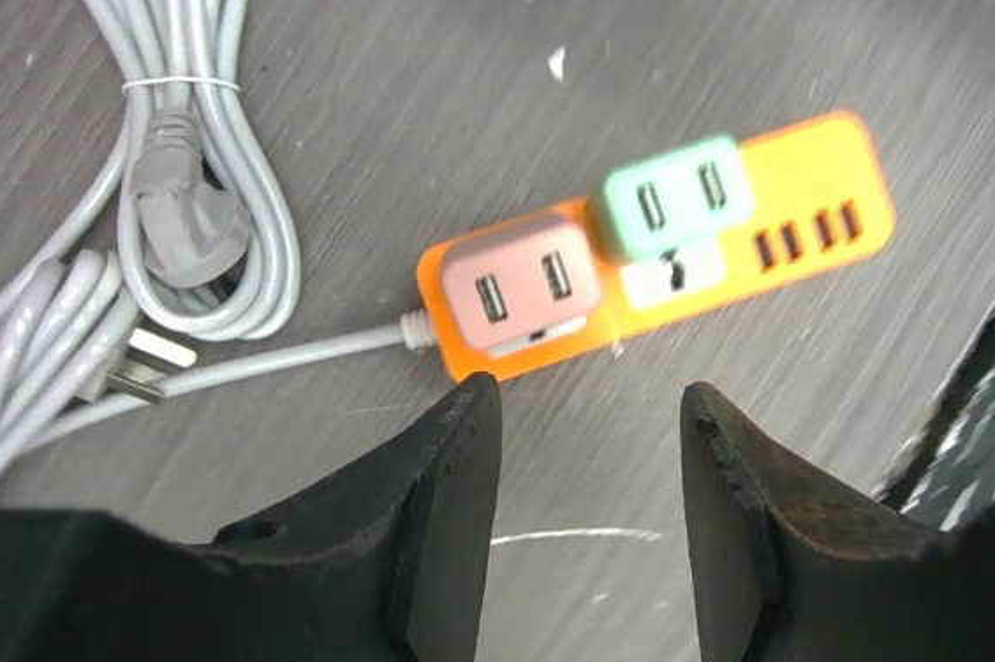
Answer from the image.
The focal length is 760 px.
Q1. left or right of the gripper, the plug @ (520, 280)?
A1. left

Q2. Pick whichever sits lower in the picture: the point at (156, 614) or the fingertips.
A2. the point at (156, 614)

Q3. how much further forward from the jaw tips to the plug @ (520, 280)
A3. roughly 1.9 inches

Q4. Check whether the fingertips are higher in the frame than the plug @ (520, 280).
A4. no

